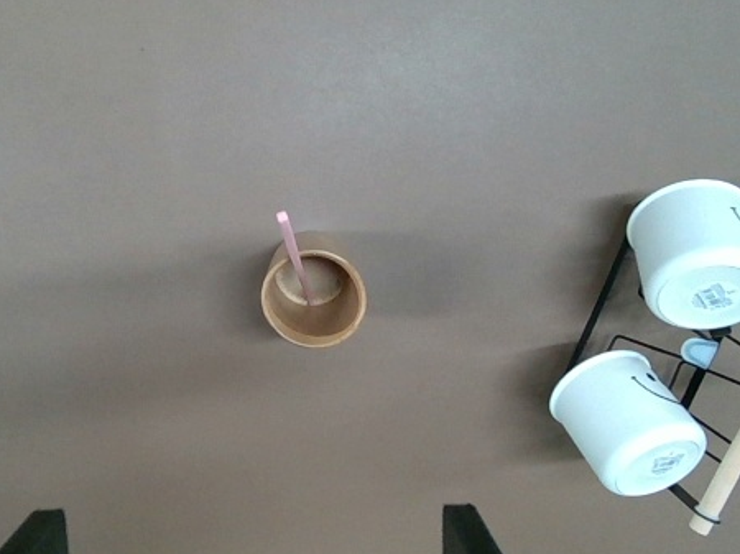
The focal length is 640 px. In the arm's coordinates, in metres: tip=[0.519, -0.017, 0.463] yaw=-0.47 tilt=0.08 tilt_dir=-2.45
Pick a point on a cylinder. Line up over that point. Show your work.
Cylinder: pixel (314, 298)
Spot straight below the gripper: (296, 271)
Offset right in the picture ≈ 0.015 m
Offset up in the picture ≈ -0.038 m
Picture right, in the arm's axes = (cos(yaw), sin(yaw)) = (cos(-0.47), sin(-0.47)) = (0.892, -0.453)
Picture up, in the arm's axes = (-sin(yaw), cos(yaw)) = (0.453, 0.892)
Move = offset right * picture right + offset up * picture up = 0.015 * (0.892, -0.453) + (-0.038) * (0.453, 0.892) = (-0.004, -0.041) m
Goal = tip + move = (0.519, -0.017) + (-0.004, -0.041) = (0.515, -0.058) m
Length of the move = sqrt((-0.004)^2 + (-0.041)^2) = 0.041 m
Lined up before moving (within 0.02 m)? 0.041 >= 0.02, so no
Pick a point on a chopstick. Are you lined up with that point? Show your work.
Chopstick: pixel (293, 250)
Spot straight below the gripper: (296, 271)
Offset right in the picture ≈ -0.003 m
Offset up in the picture ≈ 0.017 m
Picture right, in the arm's axes = (cos(yaw), sin(yaw)) = (cos(-0.47), sin(-0.47)) = (0.892, -0.453)
Picture up, in the arm's axes = (-sin(yaw), cos(yaw)) = (0.453, 0.892)
Move = offset right * picture right + offset up * picture up = -0.003 * (0.892, -0.453) + 0.017 * (0.453, 0.892) = (0.005, 0.017) m
Goal = tip + move = (0.519, -0.017) + (0.005, 0.017) = (0.524, 0.000) m
Length of the move = sqrt(0.005^2 + 0.017^2) = 0.018 m
Lined up (within 0.02 m)? 0.018 < 0.02, so yes
